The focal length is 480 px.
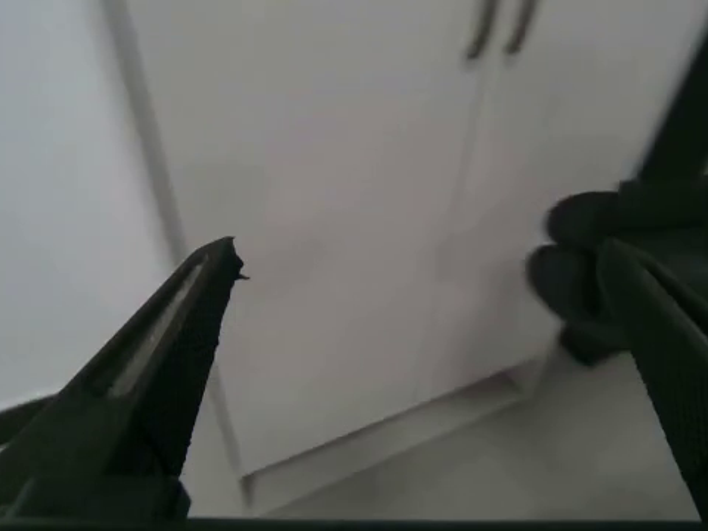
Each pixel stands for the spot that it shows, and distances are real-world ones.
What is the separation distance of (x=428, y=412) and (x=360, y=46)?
66.1cm

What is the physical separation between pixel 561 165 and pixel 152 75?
1.372ft

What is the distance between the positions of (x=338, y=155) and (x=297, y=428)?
1.196 feet

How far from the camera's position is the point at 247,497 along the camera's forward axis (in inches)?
27.56

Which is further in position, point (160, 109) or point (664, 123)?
point (664, 123)

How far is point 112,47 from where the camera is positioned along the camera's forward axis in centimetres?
27.8

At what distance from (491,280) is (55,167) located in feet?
1.768

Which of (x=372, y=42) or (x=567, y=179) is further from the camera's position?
(x=567, y=179)

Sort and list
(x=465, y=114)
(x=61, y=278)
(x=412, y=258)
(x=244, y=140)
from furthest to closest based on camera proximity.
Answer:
(x=61, y=278) → (x=412, y=258) → (x=465, y=114) → (x=244, y=140)

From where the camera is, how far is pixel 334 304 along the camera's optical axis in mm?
489

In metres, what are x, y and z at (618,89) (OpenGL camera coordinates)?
(0.281, 0.188, -0.501)

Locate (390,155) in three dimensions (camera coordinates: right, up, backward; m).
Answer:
(0.030, 0.093, -0.411)

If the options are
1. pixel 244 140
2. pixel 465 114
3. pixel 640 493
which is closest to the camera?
pixel 244 140

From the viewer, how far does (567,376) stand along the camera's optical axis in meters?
0.947

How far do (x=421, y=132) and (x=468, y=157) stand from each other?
0.067m

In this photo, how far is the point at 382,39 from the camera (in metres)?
0.348

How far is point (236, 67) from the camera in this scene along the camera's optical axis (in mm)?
314

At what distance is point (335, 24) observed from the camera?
326 millimetres

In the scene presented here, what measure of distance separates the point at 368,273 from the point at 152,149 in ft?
0.765

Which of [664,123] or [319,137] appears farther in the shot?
[664,123]

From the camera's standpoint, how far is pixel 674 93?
20.39 inches

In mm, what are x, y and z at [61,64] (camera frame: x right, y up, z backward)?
(-313, 215, -532)

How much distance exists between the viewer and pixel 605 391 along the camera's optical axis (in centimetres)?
92.6
